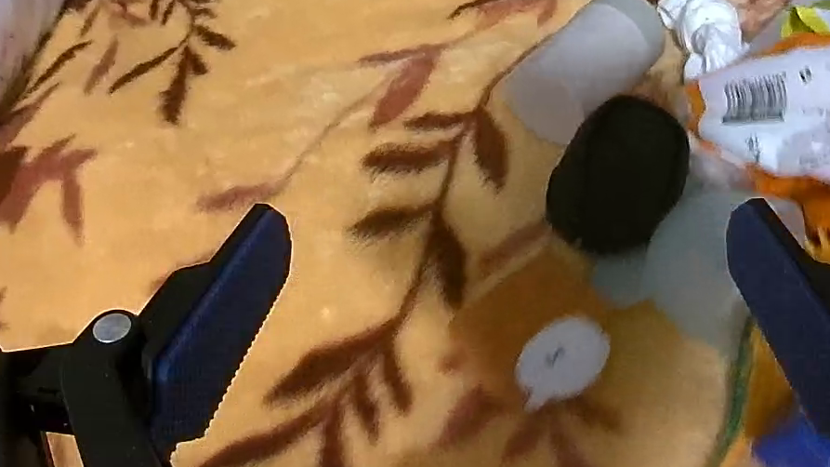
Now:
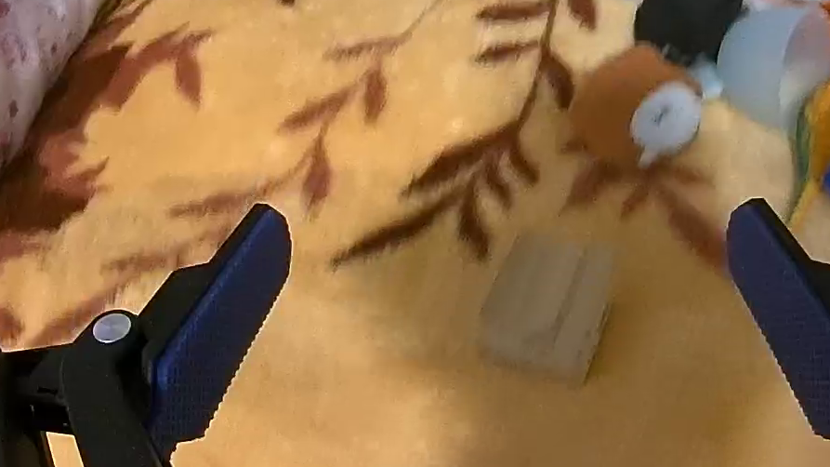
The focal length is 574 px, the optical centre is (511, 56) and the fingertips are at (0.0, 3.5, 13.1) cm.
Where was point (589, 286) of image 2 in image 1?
out of view
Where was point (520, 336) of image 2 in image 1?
out of view
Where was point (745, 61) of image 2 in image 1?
[679, 272]
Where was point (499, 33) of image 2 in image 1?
[387, 188]
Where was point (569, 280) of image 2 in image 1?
out of view
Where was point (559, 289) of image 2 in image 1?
out of view
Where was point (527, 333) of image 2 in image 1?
out of view
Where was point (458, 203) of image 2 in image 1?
[322, 423]
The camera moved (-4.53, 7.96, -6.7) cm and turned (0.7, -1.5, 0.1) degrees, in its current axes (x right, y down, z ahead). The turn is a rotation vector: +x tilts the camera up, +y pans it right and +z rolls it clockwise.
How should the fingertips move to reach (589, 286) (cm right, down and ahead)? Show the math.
In image 1: out of view, so can't triangulate
Depth by eye ≈ 16.8 cm
Right of the camera ≈ 2.4 cm
Down from the camera ≈ 7.2 cm
Offset = (right, down, depth) − fingertips = (2.4, 7.2, 16.8) − (0.0, 3.5, 13.1) = (2.4, 3.7, 3.7) cm
Between the fingers? no
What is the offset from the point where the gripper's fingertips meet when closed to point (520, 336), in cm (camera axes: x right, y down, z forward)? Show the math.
In image 1: out of view, so can't triangulate
Depth by eye ≈ 16.4 cm
Right of the camera ≈ 0.3 cm
Down from the camera ≈ 8.7 cm
Offset = (right, down, depth) − fingertips = (0.3, 8.7, 16.4) − (0.0, 3.5, 13.1) = (0.3, 5.2, 3.3) cm
Between the fingers? no
